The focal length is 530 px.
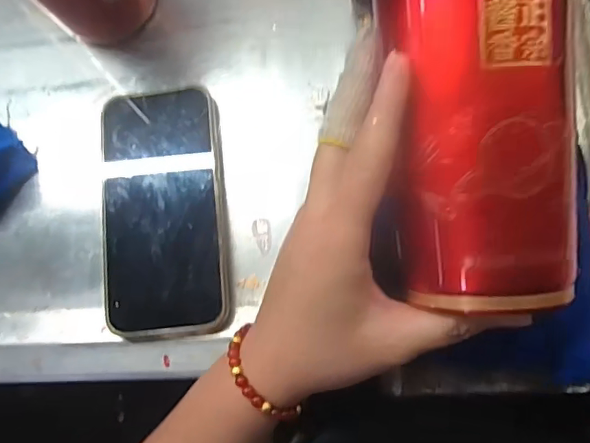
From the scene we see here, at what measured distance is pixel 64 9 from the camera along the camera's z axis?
334 millimetres

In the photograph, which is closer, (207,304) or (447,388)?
(447,388)

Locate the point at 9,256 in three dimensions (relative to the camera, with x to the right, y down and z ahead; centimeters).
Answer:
(-19.2, 2.4, 35.3)

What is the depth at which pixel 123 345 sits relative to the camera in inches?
13.22

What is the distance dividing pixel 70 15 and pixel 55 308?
191 millimetres

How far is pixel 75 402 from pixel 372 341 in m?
1.238

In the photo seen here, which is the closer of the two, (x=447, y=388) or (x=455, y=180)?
(x=455, y=180)

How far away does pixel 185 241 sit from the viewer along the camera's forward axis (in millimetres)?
329

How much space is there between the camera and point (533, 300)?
22.6 centimetres

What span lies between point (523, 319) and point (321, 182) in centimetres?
10.8

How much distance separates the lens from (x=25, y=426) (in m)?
1.177

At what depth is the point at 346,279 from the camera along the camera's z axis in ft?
0.748

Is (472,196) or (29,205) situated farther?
(29,205)

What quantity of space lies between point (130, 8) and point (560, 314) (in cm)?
32.0

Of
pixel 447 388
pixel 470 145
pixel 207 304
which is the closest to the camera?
pixel 470 145

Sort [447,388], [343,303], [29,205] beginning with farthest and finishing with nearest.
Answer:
[29,205], [447,388], [343,303]

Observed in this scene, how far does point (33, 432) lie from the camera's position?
1.190 m

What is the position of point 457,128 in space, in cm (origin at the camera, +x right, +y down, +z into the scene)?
(6.5, -3.7, 20.9)

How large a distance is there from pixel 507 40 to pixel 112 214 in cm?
25.0

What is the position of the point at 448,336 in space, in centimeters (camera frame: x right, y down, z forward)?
(6.8, 5.1, 23.1)

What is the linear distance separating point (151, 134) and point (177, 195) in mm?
46

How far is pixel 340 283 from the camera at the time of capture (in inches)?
9.01

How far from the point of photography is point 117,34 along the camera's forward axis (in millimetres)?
363
